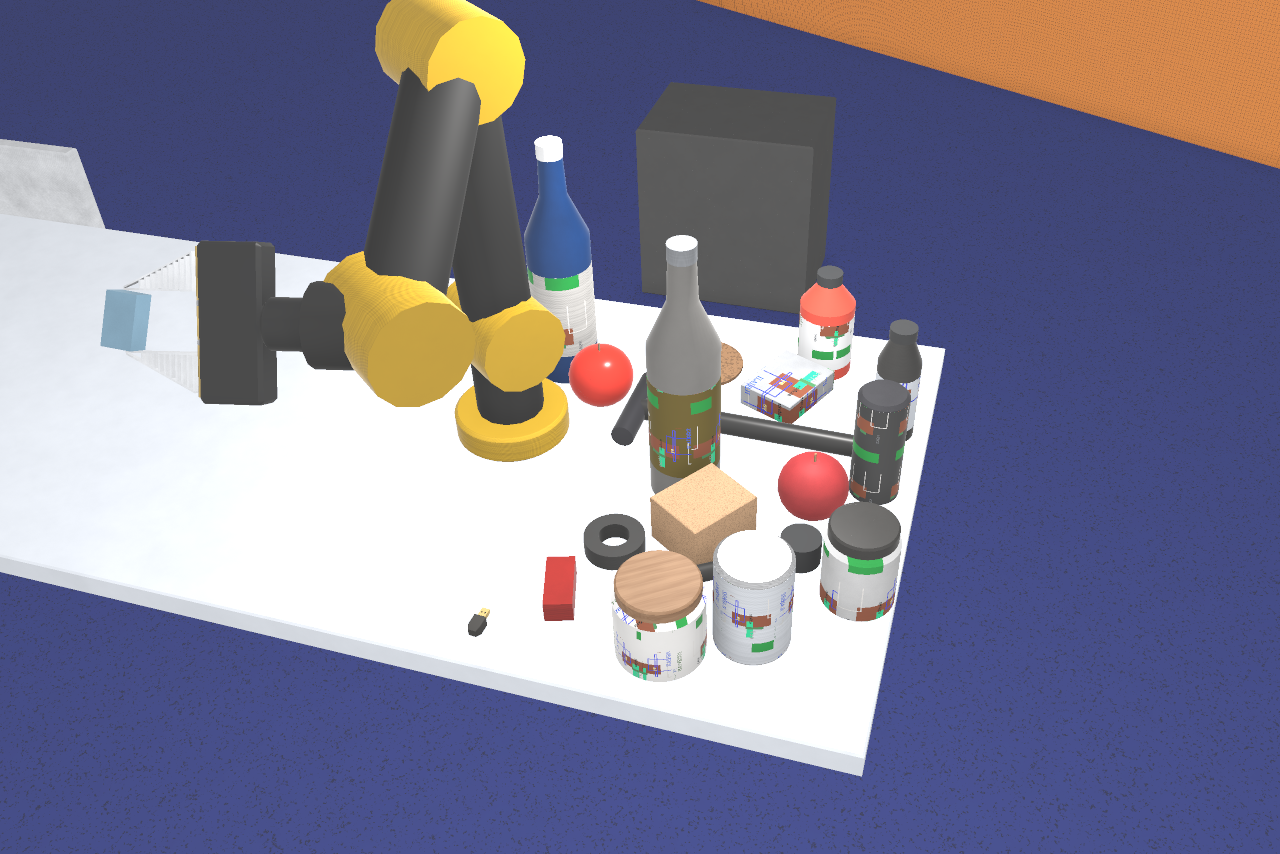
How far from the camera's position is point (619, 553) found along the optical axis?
119.2cm

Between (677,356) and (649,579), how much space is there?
0.23 metres

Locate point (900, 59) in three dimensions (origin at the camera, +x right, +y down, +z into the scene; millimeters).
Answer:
(920, -1298, 4180)

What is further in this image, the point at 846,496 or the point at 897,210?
the point at 897,210

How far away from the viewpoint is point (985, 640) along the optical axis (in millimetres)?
2120

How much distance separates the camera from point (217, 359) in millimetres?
1022

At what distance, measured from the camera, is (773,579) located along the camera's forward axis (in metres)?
1.03

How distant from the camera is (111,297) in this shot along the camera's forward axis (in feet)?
3.38

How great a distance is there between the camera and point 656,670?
3.511ft

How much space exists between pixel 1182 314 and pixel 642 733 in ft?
5.86

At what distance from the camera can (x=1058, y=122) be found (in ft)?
12.28

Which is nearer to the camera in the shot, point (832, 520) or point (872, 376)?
point (832, 520)

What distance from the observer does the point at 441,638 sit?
3.734 ft

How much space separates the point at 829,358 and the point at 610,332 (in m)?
0.29

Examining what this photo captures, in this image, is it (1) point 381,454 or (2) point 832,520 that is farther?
(1) point 381,454

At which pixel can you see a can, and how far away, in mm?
(753, 596), 1035 mm

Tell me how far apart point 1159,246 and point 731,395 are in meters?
2.19

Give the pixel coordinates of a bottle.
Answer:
[827, 322]

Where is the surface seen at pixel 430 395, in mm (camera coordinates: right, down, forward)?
(-179, -27, 1011)
